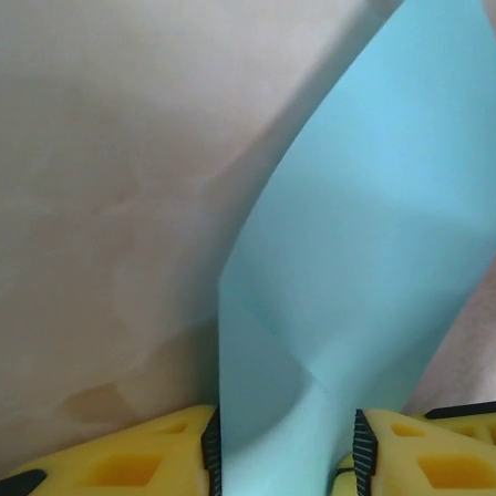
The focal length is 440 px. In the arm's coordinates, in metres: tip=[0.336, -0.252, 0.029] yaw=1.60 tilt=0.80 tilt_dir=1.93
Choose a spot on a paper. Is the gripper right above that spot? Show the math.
Paper: at (386, 210)
Spot straight below the gripper: (254, 406)
Error right in the picture ≈ 0.047 m
Error up in the picture ≈ 0.044 m
Picture right, in the arm's axes = (cos(yaw), sin(yaw)) = (cos(1.60), sin(1.60)) = (-0.029, 1.000)
Picture up, in the arm's axes = (-sin(yaw), cos(yaw)) = (-1.000, -0.029)
Move = error right × picture right + error up × picture up = 0.047 × (-0.029, 1.000) + 0.044 × (-1.000, -0.029) = (-0.045, 0.046) m
Target = tip + move = (0.336, -0.252) + (-0.045, 0.046) = (0.291, -0.206) m
Length of the move = √((-0.045)² + 0.046²) = 0.064 m
Lined up (within 0.02 m)? 0.064 ≥ 0.02, so no
